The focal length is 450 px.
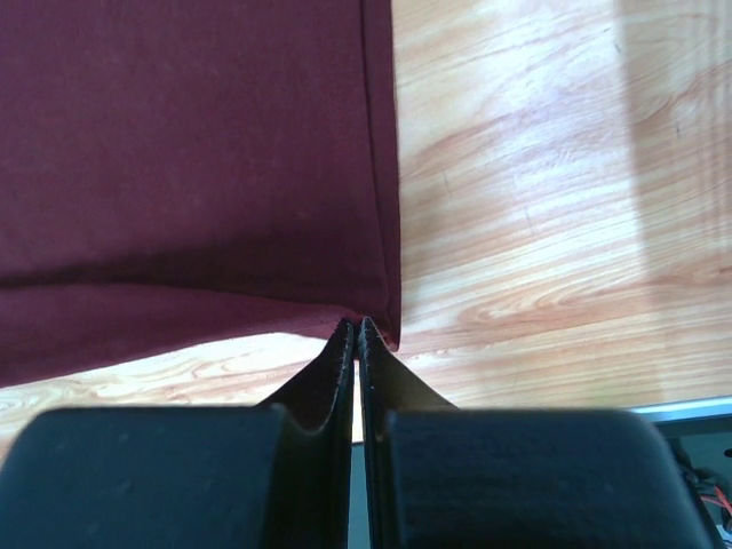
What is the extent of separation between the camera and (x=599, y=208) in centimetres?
19.2

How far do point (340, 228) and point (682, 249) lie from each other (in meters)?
0.154

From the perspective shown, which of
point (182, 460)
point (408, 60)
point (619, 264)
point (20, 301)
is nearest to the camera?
point (182, 460)

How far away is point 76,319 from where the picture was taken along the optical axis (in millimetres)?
271

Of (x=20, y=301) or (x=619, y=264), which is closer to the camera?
(x=619, y=264)

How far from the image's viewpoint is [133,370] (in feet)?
0.978

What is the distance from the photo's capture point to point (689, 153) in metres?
0.176

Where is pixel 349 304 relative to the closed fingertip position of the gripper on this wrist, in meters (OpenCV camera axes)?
(-0.005, -0.003, 0.086)

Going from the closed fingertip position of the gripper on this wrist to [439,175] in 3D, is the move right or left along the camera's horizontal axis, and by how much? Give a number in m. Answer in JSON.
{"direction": "right", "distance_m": 0.037}

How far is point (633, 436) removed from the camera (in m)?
0.033

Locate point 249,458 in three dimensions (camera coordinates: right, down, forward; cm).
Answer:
(-0.8, 1.4, 3.2)

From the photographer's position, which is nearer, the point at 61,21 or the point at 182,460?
the point at 182,460

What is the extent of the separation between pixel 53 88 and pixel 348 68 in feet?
0.482

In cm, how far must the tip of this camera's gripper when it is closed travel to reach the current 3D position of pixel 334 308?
8.7

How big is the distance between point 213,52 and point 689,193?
0.692 feet

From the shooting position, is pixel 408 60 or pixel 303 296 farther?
pixel 303 296

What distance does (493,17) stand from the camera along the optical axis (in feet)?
0.553

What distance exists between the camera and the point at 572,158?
0.186m

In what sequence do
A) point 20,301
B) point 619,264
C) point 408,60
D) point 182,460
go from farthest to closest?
point 20,301 > point 619,264 > point 408,60 > point 182,460

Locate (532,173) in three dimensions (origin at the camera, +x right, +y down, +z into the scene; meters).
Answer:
(0.074, -0.043, 0.191)

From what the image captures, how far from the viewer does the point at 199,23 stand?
187 mm

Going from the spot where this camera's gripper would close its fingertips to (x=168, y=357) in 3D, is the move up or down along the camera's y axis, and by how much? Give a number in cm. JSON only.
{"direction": "down", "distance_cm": 3.5}

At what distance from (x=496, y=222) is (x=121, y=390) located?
0.904 feet

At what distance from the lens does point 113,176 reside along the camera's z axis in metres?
0.228

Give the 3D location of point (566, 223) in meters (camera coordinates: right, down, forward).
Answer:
(0.092, -0.022, 0.198)

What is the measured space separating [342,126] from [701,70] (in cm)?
13.9

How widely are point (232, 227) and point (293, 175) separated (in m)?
0.044
